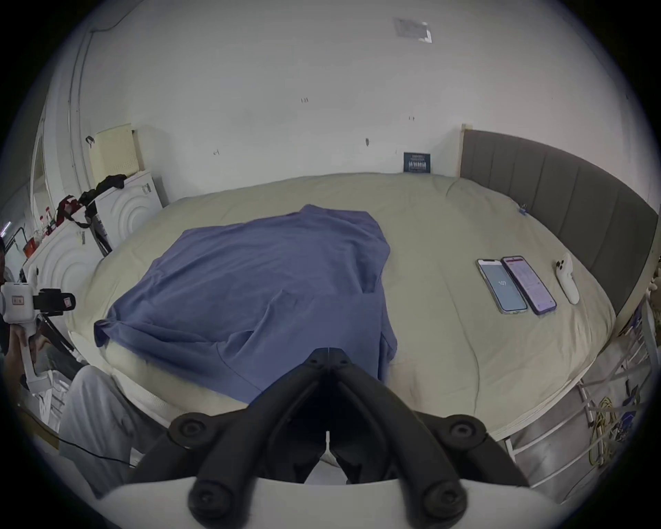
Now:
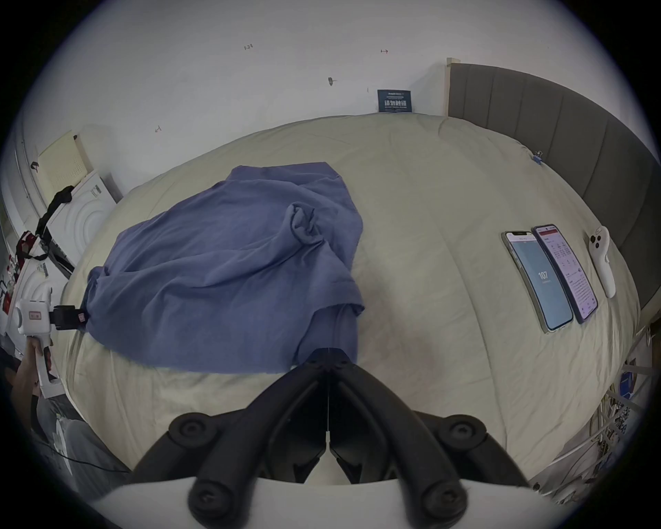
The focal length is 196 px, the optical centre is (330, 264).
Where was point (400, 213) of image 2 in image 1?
[412, 245]
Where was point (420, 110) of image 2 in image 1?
[437, 171]
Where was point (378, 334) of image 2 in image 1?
[399, 296]
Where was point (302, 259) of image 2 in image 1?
[359, 261]
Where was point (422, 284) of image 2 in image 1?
[421, 278]
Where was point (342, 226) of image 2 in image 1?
[379, 248]
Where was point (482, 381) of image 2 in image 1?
[455, 324]
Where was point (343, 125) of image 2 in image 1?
[376, 183]
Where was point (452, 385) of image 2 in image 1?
[438, 322]
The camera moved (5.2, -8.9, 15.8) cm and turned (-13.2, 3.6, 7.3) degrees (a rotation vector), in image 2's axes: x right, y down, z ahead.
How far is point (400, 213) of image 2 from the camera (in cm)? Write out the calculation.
Same point in image 1: (412, 245)
Lens distortion: small
Without the rotation = (412, 245) rotated by (13.2, -3.6, -7.3) degrees = (396, 189)
Parallax in y = 189 - 213 = -24 px
Pixels from centre = 189 - 264 = -75 px
Depth = (focal length * move down - pixels from centre * move ahead) / parallax = (196 * (-8.9) - (-75) * 15.8) / (-24) = (-1744.4 - (-1185)) / (-24) = -559.4 / (-24) = 23.3 cm
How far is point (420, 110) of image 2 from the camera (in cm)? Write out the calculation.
Same point in image 1: (437, 171)
Lens distortion: too large to triangulate
Depth ≈ 73.3 cm
